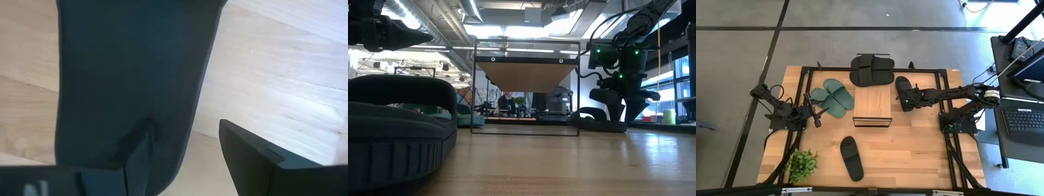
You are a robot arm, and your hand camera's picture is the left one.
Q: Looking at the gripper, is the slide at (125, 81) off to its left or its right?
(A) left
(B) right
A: A
